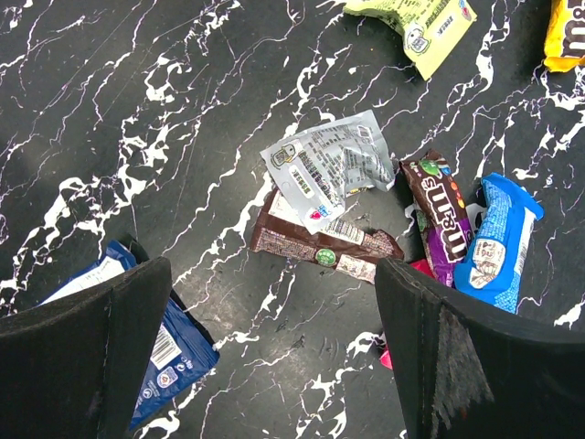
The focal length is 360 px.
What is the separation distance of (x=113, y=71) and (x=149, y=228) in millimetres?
140

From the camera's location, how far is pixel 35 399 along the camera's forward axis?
67 millimetres

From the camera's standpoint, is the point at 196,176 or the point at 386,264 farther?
the point at 196,176

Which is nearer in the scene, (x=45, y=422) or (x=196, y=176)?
(x=45, y=422)

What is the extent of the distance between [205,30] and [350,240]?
222 millimetres

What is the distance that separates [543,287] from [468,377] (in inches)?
12.32

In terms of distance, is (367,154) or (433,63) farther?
(433,63)

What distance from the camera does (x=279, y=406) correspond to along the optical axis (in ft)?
1.035

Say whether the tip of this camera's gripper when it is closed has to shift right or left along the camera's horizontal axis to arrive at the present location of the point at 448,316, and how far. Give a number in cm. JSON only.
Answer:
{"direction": "right", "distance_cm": 4.6}

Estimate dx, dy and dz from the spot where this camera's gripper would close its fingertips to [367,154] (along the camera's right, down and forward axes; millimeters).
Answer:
(67, -71, 133)

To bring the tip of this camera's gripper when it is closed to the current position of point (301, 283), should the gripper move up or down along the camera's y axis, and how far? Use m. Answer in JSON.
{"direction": "down", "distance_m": 0.037}

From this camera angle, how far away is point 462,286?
273 mm

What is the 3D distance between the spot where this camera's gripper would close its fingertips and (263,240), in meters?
0.155

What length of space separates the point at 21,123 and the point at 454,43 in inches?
15.12

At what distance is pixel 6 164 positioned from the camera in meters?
0.307

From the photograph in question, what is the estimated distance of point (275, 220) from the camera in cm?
29.8

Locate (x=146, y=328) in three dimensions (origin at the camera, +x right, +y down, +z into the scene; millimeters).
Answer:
(-50, 36, 121)

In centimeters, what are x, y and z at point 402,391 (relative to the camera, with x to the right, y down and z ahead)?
(3.6, 5.6, 11.9)

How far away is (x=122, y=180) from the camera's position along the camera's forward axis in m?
0.311

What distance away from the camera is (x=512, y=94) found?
0.325m

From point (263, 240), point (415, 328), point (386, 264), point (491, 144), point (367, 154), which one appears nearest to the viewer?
point (415, 328)

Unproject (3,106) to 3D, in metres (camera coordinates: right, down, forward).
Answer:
(-0.251, -0.100, 0.307)

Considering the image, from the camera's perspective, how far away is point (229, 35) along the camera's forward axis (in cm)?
31.5

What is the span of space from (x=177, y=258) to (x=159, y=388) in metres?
0.109

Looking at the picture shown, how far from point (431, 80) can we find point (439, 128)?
0.044 meters

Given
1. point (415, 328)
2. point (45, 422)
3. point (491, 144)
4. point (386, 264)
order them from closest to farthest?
point (45, 422)
point (415, 328)
point (386, 264)
point (491, 144)

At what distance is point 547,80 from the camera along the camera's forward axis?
32.6 centimetres
